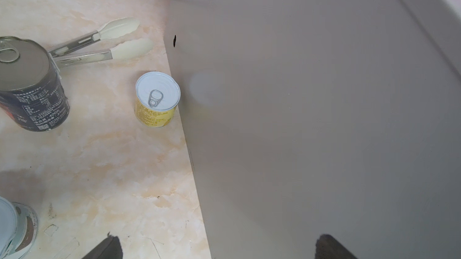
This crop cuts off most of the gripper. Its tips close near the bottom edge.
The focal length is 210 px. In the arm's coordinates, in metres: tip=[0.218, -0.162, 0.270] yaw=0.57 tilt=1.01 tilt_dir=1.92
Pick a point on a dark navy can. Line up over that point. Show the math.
Dark navy can: pixel (20, 83)
Going straight down, the gripper lands at: (155, 253)
Gap right in the picture ≈ -0.185 m
Gap up in the picture ≈ 0.161 m
Picture right, in the arm's axes = (cos(yaw), sin(yaw)) = (cos(0.57), sin(0.57)) = (0.842, 0.540)
Picture up, in the arm's axes = (-sin(yaw), cos(yaw)) = (-0.540, 0.842)
Move = gap right × picture right + gap up × picture up = -0.185 × (0.842, 0.540) + 0.161 × (-0.540, 0.842) = (-0.243, 0.036) m
Target = tip + move = (0.218, -0.162) + (-0.243, 0.036) = (-0.025, -0.126) m
Length of the move = √((-0.243)² + 0.036²) = 0.246 m
Lined up to begin with (within 0.02 m)? 0.246 ≥ 0.02, so no
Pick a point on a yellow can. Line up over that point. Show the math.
Yellow can: pixel (157, 99)
Going straight down, the gripper lands at: (155, 253)
Gap right in the picture ≈ -0.031 m
Gap up in the picture ≈ 0.211 m
Picture right, in the arm's axes = (cos(yaw), sin(yaw)) = (cos(0.57), sin(0.57)) = (0.842, 0.540)
Picture up, in the arm's axes = (-sin(yaw), cos(yaw)) = (-0.540, 0.842)
Move = gap right × picture right + gap up × picture up = -0.031 × (0.842, 0.540) + 0.211 × (-0.540, 0.842) = (-0.140, 0.161) m
Target = tip + move = (0.218, -0.162) + (-0.140, 0.161) = (0.078, -0.001) m
Length of the move = √((-0.140)² + 0.161²) = 0.213 m
Lined up to begin with (within 0.02 m)? 0.213 ≥ 0.02, so no
